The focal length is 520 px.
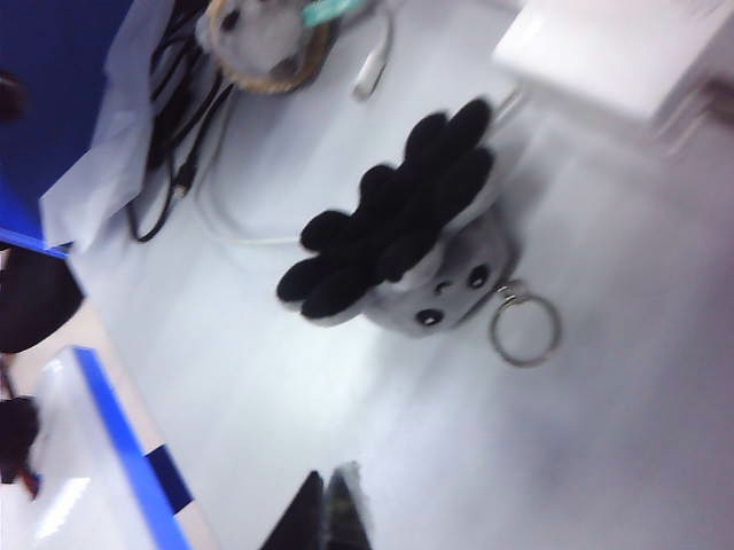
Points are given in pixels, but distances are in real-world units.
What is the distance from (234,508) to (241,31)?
0.24 m

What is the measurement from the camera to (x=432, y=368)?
0.664 ft

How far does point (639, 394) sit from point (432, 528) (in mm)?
84

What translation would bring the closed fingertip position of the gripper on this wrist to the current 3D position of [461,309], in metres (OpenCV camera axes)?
(0.039, -0.025, 0.082)

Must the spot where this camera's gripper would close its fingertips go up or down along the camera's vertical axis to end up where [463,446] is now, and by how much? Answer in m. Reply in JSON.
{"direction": "down", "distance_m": 0.024}

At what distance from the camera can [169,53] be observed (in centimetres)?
47.3

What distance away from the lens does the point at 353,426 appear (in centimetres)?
22.0

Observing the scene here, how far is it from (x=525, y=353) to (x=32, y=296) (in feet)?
5.20

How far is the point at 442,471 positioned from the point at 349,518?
0.378 feet

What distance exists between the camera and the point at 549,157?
19.5 centimetres

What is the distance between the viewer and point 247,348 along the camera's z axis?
28.6 centimetres

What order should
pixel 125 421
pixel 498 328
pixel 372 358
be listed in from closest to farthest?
pixel 498 328, pixel 372 358, pixel 125 421

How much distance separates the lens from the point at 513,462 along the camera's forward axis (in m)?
0.17

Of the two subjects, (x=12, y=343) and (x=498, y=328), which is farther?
(x=12, y=343)

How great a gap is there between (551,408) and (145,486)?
28.2 cm

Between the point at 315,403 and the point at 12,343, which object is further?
the point at 12,343

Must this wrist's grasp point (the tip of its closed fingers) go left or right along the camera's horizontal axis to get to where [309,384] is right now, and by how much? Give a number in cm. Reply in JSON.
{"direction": "left", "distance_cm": 2.1}

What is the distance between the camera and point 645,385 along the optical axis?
0.498 feet

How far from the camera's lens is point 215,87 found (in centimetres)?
40.0

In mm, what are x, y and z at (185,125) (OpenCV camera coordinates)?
(-150, -118, 418)

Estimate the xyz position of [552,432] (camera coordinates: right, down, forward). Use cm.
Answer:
(5.7, 5.0, 16.6)

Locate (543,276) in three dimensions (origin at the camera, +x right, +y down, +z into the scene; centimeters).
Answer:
(5.9, 0.1, 18.3)

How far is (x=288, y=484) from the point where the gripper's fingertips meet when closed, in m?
0.15

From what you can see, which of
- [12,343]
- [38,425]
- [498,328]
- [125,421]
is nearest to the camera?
[498,328]

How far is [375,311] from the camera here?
17.6 centimetres

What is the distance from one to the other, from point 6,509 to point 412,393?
43.5 cm

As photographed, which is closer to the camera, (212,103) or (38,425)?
(212,103)
